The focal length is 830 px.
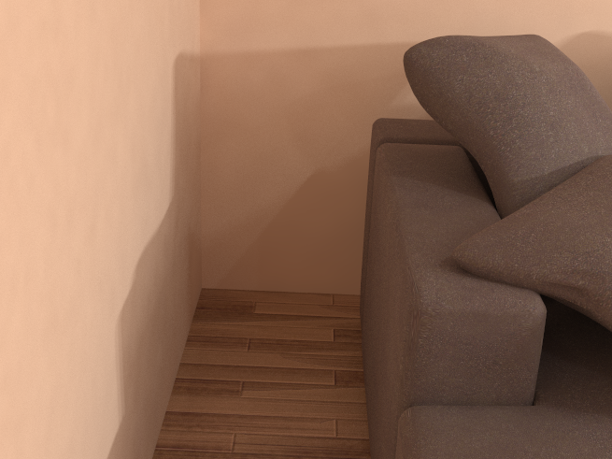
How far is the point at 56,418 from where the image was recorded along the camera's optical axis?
1.34 meters

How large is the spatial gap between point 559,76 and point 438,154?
39 centimetres

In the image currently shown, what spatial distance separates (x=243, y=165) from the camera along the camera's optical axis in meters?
2.95

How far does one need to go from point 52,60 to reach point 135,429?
1.06m

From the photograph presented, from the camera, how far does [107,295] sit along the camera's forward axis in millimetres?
1643

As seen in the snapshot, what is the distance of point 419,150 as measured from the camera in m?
2.35

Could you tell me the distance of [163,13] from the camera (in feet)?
6.83

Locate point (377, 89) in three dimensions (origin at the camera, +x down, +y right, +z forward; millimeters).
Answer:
(-482, 247, 2834)

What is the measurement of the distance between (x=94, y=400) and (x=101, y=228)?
327 millimetres

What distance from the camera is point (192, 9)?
259cm

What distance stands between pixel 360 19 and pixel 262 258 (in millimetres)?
948

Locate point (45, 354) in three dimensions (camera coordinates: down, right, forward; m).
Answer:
(0.19, -0.40, 1.26)

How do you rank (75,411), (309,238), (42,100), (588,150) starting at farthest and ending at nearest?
(309,238)
(588,150)
(75,411)
(42,100)

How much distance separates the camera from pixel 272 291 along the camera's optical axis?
10.3ft

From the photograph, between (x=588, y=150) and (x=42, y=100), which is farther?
(x=588, y=150)

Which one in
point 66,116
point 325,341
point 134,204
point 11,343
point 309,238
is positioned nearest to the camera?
point 11,343

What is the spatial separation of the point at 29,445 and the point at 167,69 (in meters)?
1.23

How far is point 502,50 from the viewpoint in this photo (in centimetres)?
203

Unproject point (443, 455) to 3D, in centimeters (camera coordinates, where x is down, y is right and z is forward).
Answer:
(39, 24, 145)

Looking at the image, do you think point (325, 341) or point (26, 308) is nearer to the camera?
point (26, 308)

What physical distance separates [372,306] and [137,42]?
3.16 feet

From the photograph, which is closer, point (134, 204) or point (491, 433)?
point (491, 433)

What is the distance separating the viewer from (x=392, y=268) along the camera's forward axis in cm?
181
